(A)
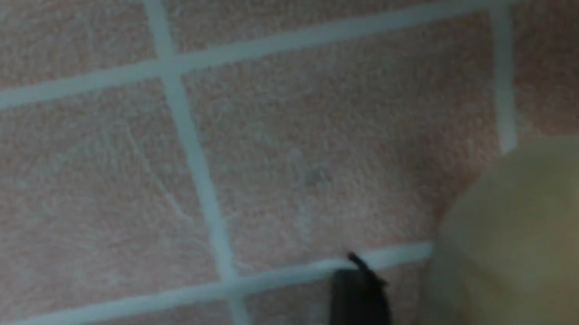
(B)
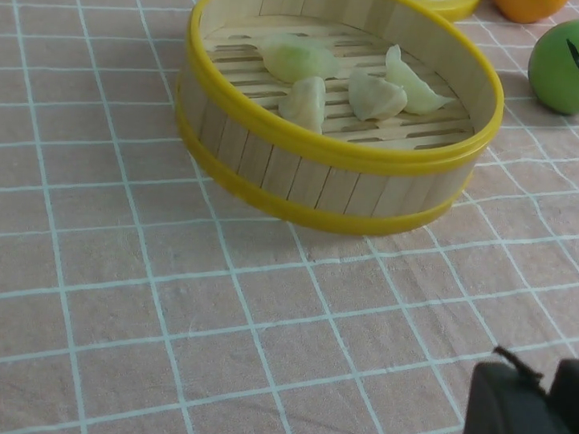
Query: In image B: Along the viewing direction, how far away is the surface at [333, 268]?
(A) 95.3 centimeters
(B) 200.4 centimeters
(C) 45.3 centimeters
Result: C
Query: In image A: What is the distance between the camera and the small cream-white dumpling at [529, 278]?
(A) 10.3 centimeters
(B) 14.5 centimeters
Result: A
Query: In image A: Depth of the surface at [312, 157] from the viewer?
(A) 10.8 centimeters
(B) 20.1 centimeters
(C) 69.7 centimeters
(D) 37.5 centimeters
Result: A
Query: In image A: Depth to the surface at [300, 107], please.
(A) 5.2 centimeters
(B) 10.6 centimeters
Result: B
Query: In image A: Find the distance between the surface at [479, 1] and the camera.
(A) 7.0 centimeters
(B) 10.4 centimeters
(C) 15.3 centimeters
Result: B
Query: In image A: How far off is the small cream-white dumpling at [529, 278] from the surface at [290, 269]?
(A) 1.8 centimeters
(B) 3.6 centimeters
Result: B
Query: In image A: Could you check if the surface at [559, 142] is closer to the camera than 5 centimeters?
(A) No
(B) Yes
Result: A
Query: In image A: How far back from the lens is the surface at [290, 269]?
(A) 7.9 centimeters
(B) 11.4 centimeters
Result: B
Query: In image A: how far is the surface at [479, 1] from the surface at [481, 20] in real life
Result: 0.3 centimeters
